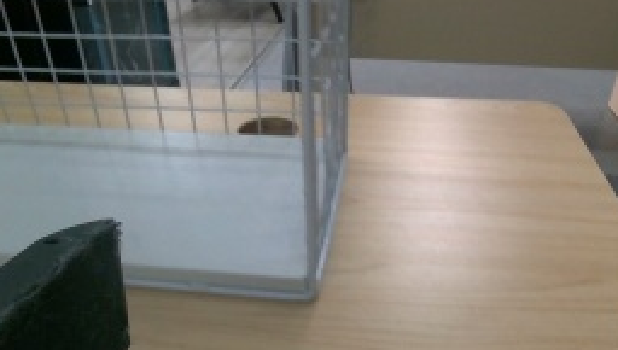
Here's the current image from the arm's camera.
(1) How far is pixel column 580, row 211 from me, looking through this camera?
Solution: 31.9 centimeters
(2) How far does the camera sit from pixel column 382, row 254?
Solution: 28.9 centimeters
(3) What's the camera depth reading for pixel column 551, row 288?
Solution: 26.1 centimeters
